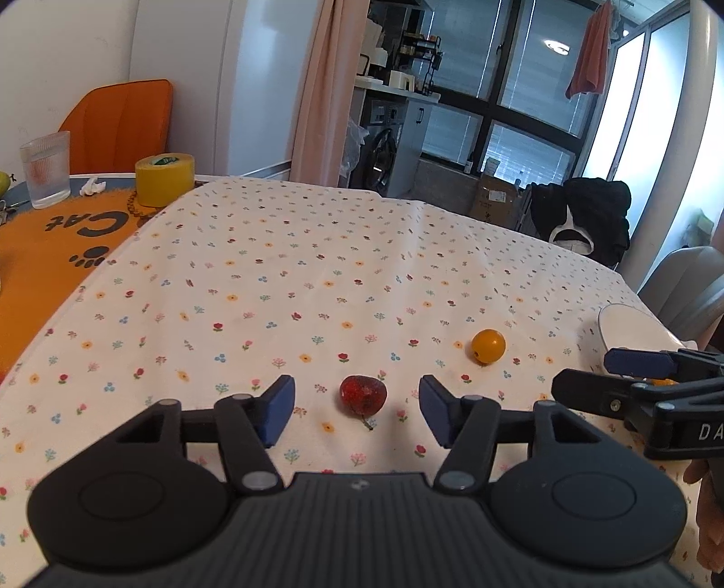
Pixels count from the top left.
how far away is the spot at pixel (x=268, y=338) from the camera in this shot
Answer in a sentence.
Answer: The spot at pixel (x=268, y=338) appears at a camera distance of 21.2 cm.
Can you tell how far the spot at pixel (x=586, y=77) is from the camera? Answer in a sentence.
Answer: The distance from the camera to the spot at pixel (x=586, y=77) comes out to 128.3 cm.
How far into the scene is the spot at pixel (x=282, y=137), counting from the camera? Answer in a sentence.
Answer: In camera coordinates, the spot at pixel (x=282, y=137) has a depth of 99.0 cm.
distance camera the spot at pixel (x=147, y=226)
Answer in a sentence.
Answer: The photo places the spot at pixel (x=147, y=226) at a depth of 27.8 cm.
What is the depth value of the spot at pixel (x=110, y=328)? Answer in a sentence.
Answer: In this image, the depth of the spot at pixel (x=110, y=328) is roughly 18.3 cm.
